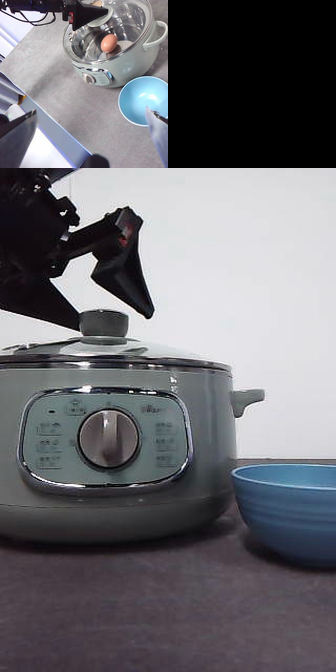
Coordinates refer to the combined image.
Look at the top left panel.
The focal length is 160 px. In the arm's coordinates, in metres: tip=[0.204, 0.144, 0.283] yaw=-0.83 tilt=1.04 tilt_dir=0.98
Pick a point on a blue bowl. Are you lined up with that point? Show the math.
Blue bowl: pixel (146, 100)
Where the gripper would land if lowered straight down: (138, 165)
Error right in the image ~ 0.045 m
Error up in the image ~ 0.141 m
Image right, in the arm's axes = (cos(yaw), sin(yaw)) = (cos(-0.83), sin(-0.83)) = (0.675, -0.738)
Image up, in the arm's axes = (-sin(yaw), cos(yaw)) = (0.738, 0.675)
Move = error right * image right + error up * image up = 0.045 * (0.675, -0.738) + 0.141 * (0.738, 0.675) = (0.134, 0.062) m
Goal = tip + move = (0.204, 0.144) + (0.134, 0.062) = (0.338, 0.206) m
Length of the move = sqrt(0.134**2 + 0.062**2) = 0.148 m
Lined up (within 0.02 m)? 0.148 >= 0.02, so no
